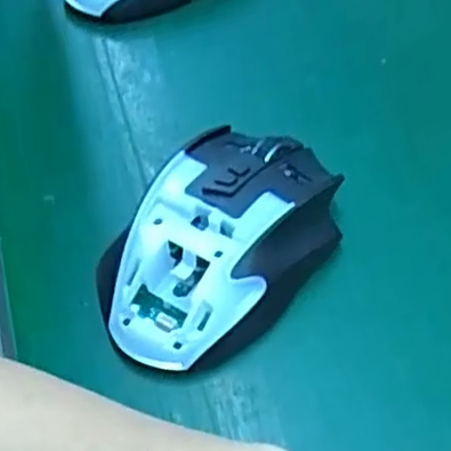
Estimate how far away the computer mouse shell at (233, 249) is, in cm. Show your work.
Endpoints: (303, 143), (123, 356)
Physical size ≈ 10.9 cm
Size in the image = √((303 - 123)² + (356 - 143)²) = 279 px
Focal length ≈ 770 px
Depth = focal length · physical size / size in the image = 770 · 10.9 / 279 = 30.1 cm
